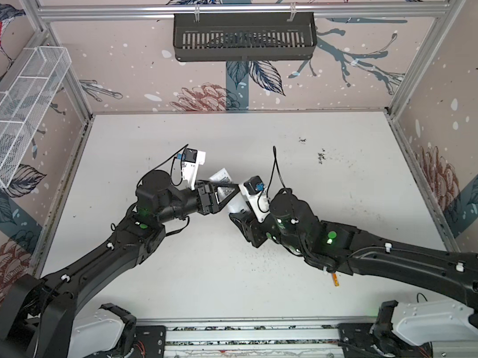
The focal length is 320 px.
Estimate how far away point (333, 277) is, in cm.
84.2
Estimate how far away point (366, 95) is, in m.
1.23
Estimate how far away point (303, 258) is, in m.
0.88
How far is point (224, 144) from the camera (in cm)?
115.4
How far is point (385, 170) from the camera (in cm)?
106.6
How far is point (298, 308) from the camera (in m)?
0.80
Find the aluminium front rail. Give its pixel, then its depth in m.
(213, 344), 0.761 m
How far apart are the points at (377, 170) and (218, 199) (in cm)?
64.2
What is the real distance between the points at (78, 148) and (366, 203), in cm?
102.9
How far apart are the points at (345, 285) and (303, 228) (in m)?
0.37
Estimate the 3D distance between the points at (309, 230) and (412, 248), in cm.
16.2
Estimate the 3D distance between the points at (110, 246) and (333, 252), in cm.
38.6
